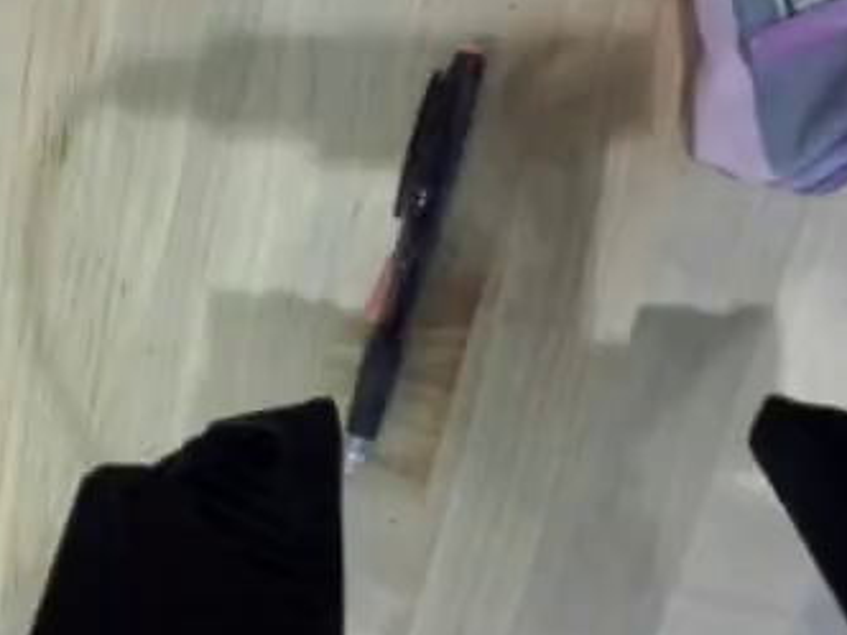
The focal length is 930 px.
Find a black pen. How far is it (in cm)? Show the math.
Location: (406, 235)
Edges: (353, 456), (462, 50)
Span in pixels = sqrt((462 - 353)**2 + (456 - 50)**2) = 420 px
Real span ~ 13.6 cm
Depth = focal length * real span / span in pixels = 930 * 13.6 / 420 = 30.1 cm
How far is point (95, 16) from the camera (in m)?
0.299
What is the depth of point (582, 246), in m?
0.301
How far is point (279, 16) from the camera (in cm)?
29.5
